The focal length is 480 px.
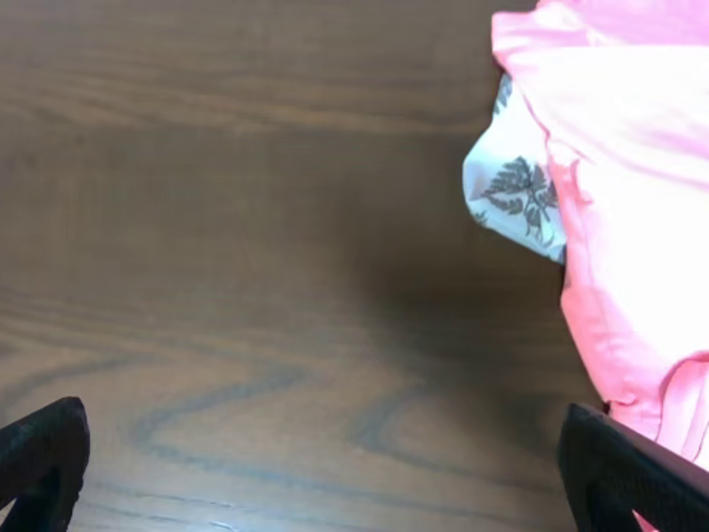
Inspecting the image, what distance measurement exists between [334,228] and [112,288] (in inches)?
6.21

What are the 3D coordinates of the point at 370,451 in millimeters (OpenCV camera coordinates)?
(9, 111, 288)

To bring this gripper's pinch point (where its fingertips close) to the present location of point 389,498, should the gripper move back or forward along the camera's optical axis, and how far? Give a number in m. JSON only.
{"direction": "forward", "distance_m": 0.185}

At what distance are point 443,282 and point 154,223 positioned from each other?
8.13 inches

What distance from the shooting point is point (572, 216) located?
320mm

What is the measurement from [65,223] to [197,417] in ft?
0.56

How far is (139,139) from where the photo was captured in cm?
35.6

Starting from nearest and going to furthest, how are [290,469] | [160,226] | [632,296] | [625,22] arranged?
1. [290,469]
2. [632,296]
3. [160,226]
4. [625,22]

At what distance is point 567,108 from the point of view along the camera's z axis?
338mm

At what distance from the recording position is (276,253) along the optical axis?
0.33 meters

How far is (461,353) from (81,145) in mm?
317

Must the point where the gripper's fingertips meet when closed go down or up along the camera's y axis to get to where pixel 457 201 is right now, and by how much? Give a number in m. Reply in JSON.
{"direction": "up", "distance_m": 0.080}

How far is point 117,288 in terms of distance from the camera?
317mm

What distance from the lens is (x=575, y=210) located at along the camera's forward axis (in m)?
0.32

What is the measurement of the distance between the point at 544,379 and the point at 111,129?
1.172 ft

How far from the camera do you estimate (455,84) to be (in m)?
0.38

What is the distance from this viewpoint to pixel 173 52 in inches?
15.12

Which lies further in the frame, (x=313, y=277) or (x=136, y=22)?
(x=136, y=22)

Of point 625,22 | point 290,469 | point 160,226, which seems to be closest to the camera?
point 290,469

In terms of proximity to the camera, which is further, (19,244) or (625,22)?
(625,22)

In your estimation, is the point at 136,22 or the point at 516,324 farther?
the point at 136,22

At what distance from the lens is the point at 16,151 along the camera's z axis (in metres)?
0.35

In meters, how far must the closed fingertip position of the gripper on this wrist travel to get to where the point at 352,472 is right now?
0.21

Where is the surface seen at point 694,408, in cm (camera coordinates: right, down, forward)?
(19.4, 8.2, 28.6)

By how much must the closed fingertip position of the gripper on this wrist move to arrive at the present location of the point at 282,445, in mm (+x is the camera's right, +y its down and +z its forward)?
(-37, 74, 193)

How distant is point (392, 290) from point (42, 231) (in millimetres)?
254

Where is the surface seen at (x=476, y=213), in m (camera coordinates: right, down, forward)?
(0.080, -0.035, 0.323)
